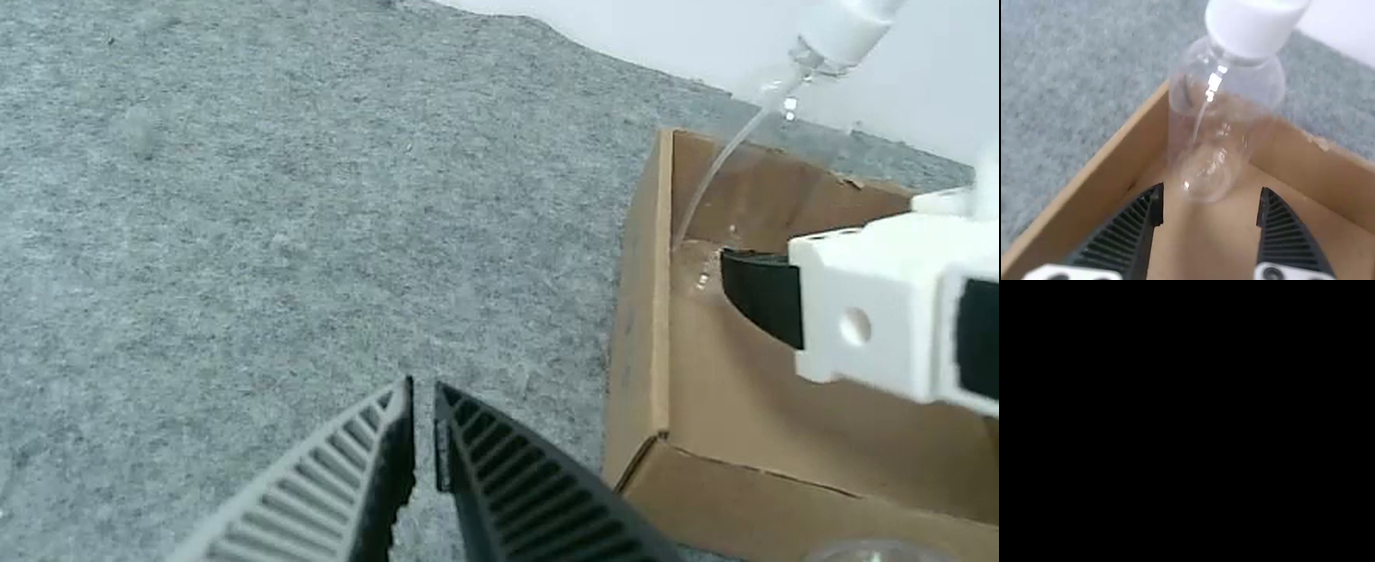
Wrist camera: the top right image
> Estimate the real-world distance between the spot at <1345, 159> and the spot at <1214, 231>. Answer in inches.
Approx. 3.3 in.
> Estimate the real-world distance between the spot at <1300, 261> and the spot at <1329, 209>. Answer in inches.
Approx. 4.7 in.
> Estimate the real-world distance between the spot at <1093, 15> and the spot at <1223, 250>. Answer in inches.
Approx. 8.9 in.
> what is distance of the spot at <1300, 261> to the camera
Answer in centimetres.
Approx. 7.1 cm.
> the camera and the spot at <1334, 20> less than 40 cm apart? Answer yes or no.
Yes.
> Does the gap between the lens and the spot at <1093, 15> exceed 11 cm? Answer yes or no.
Yes.
